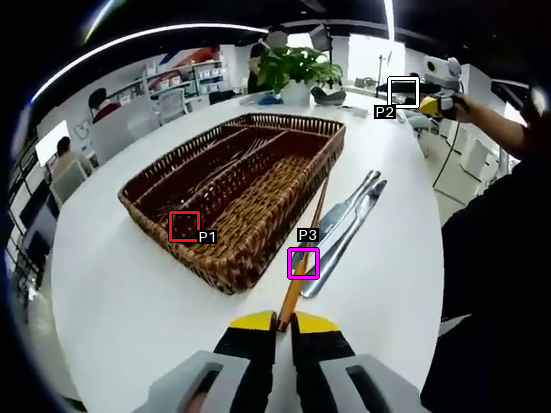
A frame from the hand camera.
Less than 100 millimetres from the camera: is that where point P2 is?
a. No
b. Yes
a. No
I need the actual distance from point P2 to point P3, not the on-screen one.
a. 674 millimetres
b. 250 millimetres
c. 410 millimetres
c. 410 millimetres
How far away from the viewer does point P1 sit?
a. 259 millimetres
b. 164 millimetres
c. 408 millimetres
b. 164 millimetres
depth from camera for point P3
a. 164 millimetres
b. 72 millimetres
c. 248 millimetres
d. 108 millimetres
a. 164 millimetres
